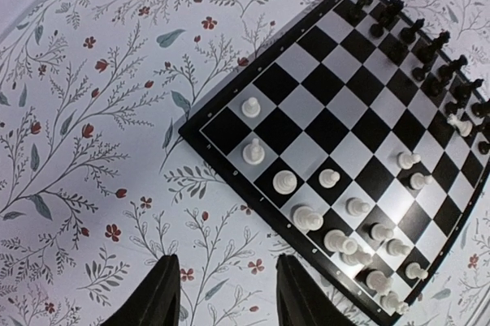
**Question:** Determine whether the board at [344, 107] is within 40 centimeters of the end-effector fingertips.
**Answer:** Yes

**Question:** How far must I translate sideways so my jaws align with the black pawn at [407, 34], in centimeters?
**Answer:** That's 19.7 centimeters right.

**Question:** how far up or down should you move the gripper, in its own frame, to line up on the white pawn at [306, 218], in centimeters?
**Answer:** Go 6.7 centimeters down.

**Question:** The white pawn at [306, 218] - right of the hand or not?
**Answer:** Yes

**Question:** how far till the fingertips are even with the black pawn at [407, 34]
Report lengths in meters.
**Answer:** It's 0.209 meters.

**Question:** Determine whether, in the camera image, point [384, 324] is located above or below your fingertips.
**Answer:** In the camera image, point [384, 324] is below the fingertips.

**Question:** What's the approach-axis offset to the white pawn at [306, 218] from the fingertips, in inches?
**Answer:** 3.7 inches or so.

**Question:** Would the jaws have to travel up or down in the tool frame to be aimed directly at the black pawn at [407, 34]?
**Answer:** Move up.

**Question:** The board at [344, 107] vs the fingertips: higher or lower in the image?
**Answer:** In the image, the board at [344, 107] appears higher than the fingertips.

